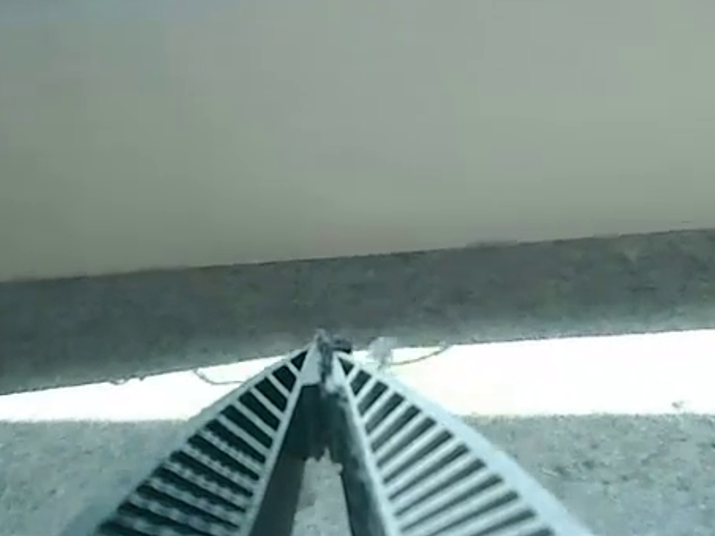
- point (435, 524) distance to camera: 3.4in
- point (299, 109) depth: 19.1in
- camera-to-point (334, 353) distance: 5.0in
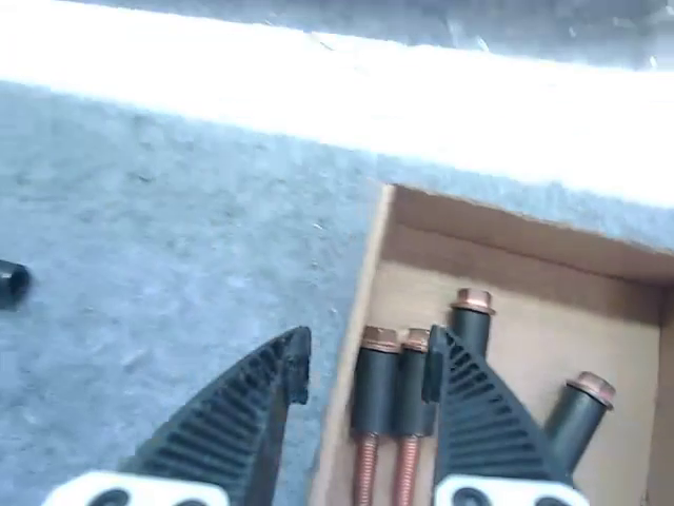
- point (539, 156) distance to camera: 9.5in
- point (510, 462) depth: 3.3in
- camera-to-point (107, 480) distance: 2.8in
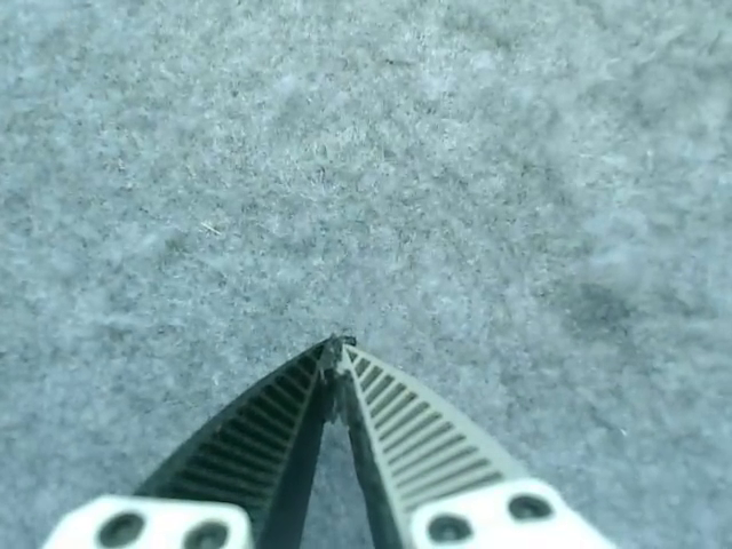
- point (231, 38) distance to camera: 5.9in
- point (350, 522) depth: 5.3in
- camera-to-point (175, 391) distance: 5.5in
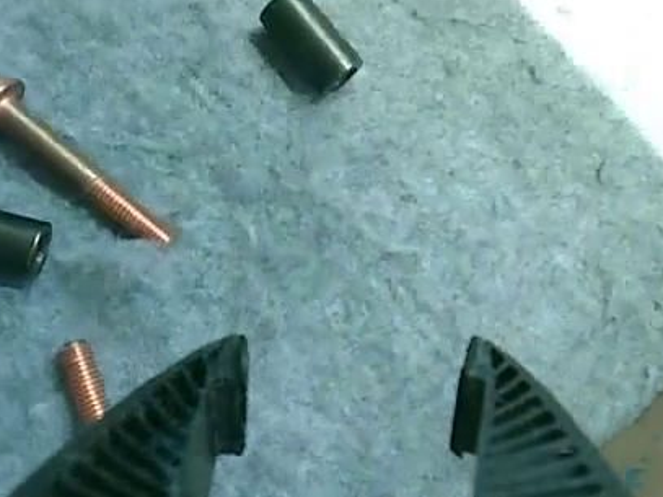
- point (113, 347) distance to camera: 8.7in
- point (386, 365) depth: 9.3in
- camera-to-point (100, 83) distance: 9.3in
